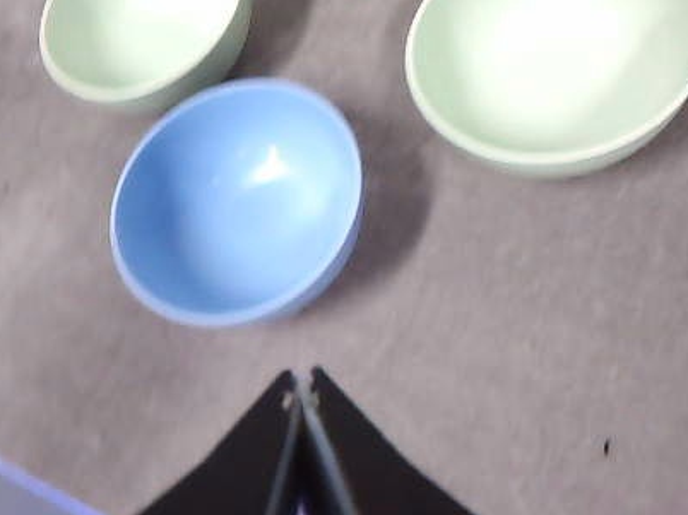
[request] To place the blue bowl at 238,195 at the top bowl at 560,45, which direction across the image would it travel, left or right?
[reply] Right
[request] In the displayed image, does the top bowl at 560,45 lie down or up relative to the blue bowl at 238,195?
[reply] Up
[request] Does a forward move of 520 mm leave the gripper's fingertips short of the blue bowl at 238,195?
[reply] No
